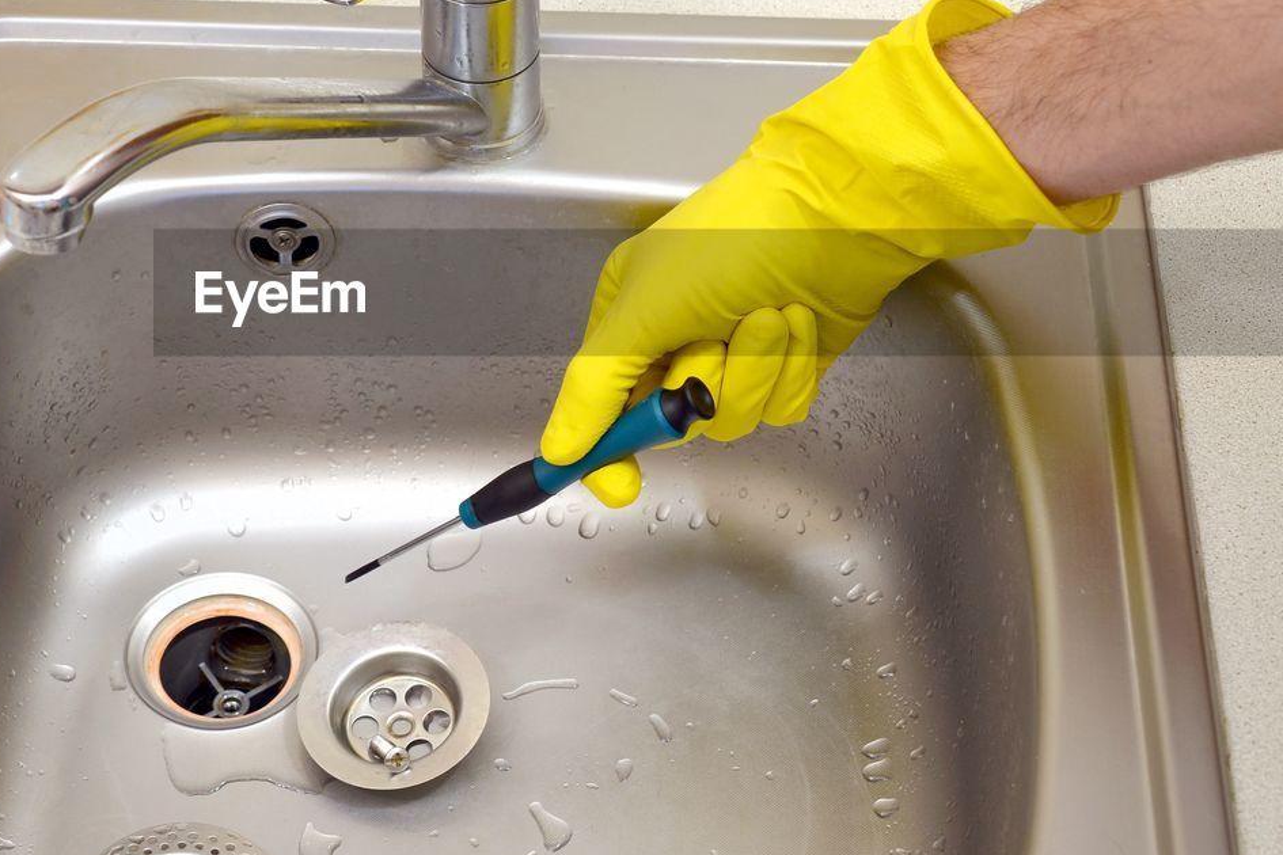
A grasp on the perforated drain cover at (394,706) requires a jaw opening of about seven centimetres.
The breadth of the open drain opening at (220,650) is about eight centimetres.
The camera sees the open drain opening at (220,650) at a depth of ninety-nine centimetres.
The scene depth at the screwdriver at (555,478) is ninety-one centimetres.
